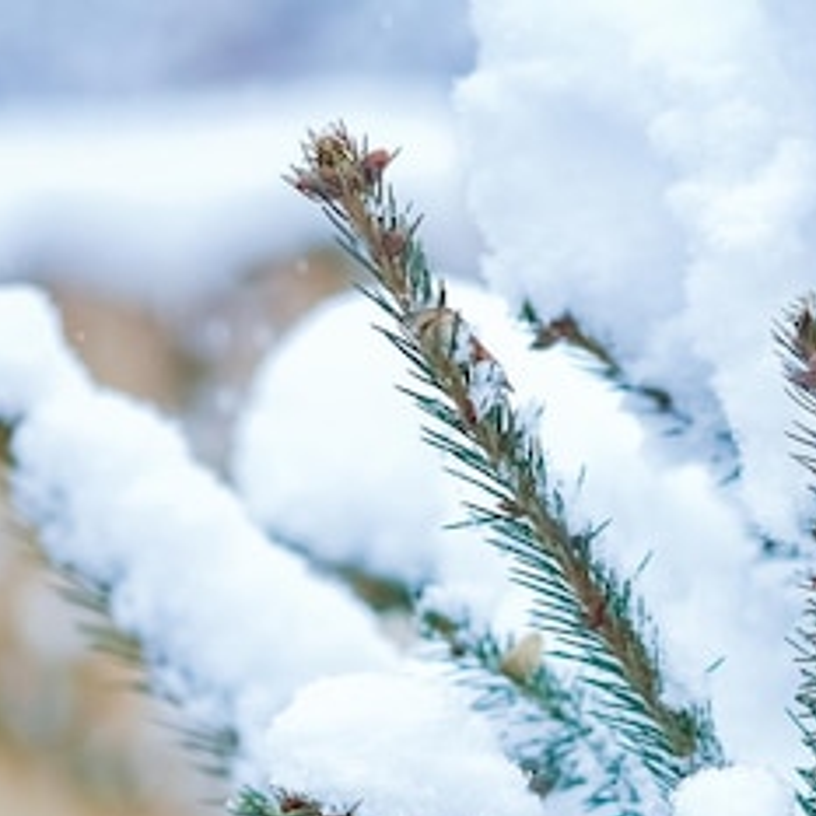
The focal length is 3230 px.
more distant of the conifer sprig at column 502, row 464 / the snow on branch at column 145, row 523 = the snow on branch
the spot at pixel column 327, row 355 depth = 89.5 cm
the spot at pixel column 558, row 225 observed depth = 75.4 cm
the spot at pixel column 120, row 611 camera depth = 80.9 cm
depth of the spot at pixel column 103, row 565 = 80.6 cm
